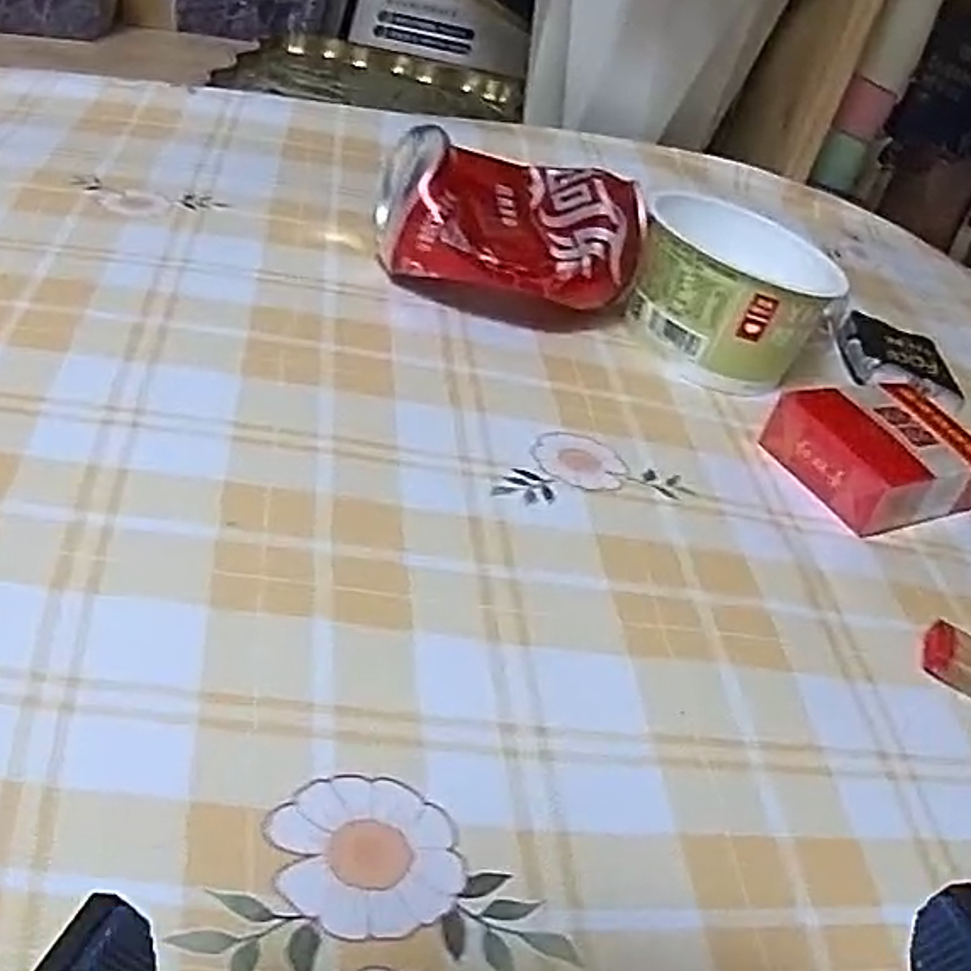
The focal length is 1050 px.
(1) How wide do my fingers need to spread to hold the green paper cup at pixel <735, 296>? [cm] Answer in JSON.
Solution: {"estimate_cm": 7.3}
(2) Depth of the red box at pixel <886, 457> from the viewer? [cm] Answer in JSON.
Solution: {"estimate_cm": 35.0}
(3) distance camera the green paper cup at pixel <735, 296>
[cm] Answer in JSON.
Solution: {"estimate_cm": 36.8}
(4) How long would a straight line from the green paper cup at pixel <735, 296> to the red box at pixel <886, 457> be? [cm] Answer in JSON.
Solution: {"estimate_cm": 8.1}
